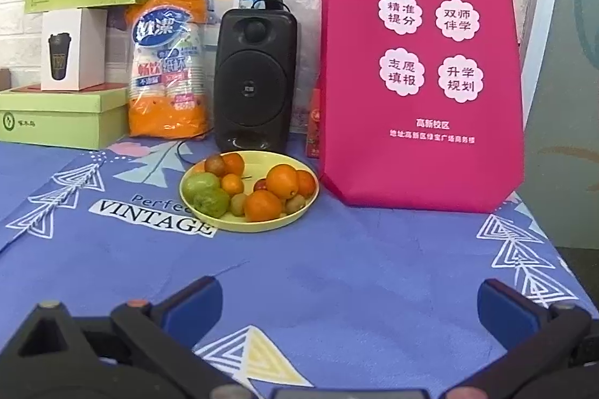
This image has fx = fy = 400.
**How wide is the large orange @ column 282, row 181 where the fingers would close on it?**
~4.0 centimeters

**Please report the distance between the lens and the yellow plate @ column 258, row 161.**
~59.1 centimeters

